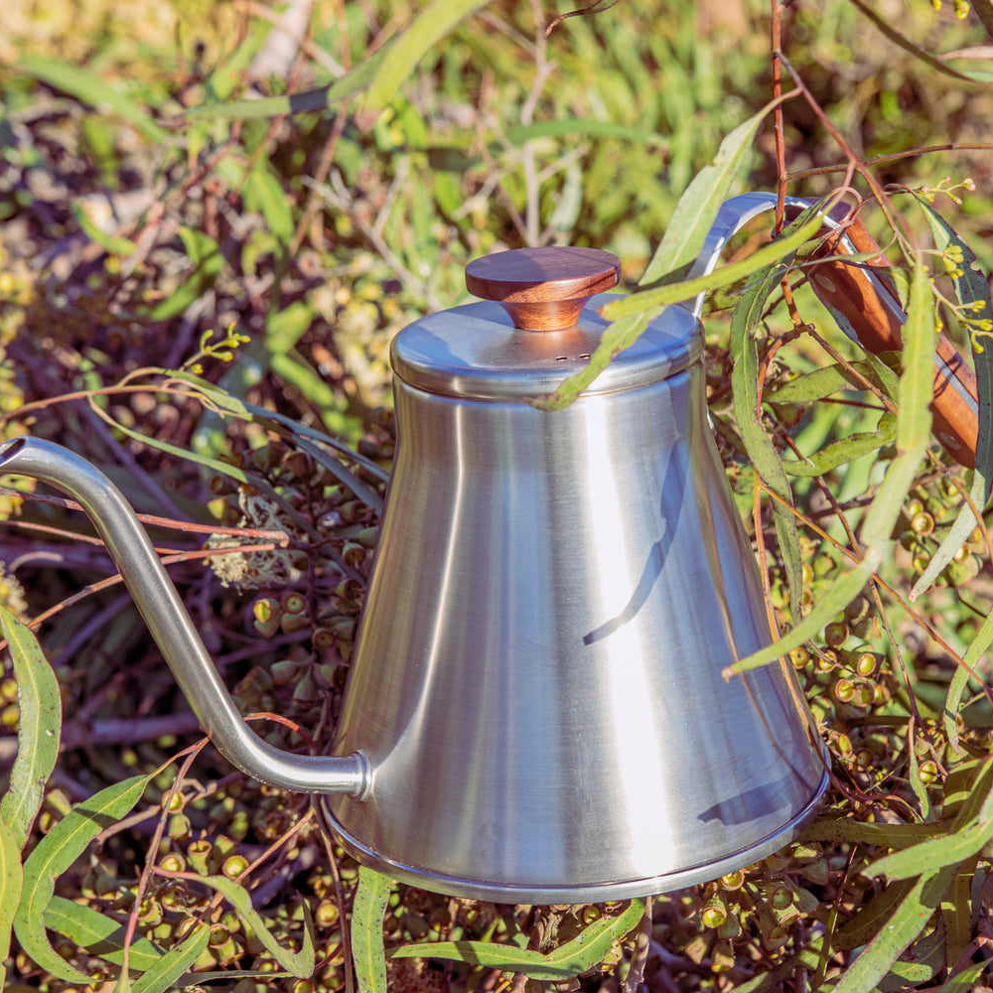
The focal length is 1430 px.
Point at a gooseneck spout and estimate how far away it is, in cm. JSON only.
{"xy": [173, 623], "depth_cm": 42.3}
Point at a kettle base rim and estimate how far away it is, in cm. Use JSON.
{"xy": [581, 889], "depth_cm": 41.7}
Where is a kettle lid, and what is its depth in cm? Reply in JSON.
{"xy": [536, 331], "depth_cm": 43.0}
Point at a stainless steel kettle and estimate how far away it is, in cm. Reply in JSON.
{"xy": [536, 617], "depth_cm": 41.7}
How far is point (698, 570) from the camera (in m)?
0.431
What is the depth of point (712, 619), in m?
0.433
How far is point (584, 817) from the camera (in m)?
0.418
